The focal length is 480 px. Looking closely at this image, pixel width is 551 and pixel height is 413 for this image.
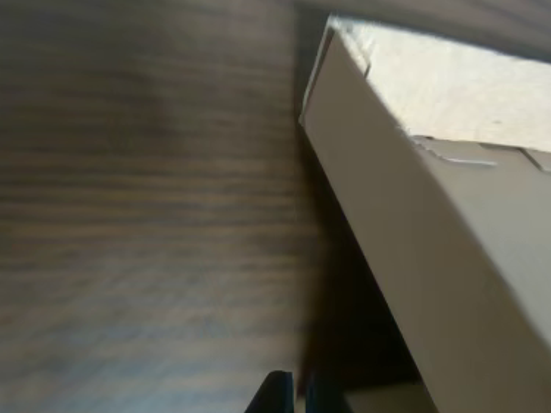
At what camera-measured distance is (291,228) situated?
0.587 feet

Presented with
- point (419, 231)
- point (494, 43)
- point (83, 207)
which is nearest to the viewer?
point (419, 231)

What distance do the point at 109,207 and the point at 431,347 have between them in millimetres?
105

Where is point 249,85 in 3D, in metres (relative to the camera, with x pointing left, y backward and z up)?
(0.009, -0.176, 0.044)

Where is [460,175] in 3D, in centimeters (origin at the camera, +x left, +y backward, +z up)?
(-7.0, -17.6, 1.2)

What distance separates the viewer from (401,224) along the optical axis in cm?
12.9

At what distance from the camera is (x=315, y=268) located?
18.2cm

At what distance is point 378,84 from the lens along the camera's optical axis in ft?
0.549

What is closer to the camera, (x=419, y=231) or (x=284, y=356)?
(x=419, y=231)

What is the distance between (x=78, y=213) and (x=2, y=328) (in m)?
0.039

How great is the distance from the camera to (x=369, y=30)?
0.153 m

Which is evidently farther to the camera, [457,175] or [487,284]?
[457,175]

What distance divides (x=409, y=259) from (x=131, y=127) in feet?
0.320

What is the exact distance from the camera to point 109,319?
152 millimetres

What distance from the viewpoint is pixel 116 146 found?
0.157 m

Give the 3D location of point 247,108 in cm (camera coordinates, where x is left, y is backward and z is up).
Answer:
(1.0, -17.5, 3.5)

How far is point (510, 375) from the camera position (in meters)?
0.097

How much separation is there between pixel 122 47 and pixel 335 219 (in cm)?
9.7

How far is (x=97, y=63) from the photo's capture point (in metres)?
0.156

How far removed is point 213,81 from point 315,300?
0.290 ft

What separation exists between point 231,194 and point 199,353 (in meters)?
0.056

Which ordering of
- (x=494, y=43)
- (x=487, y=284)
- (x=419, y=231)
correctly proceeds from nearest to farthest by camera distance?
(x=487, y=284) → (x=419, y=231) → (x=494, y=43)
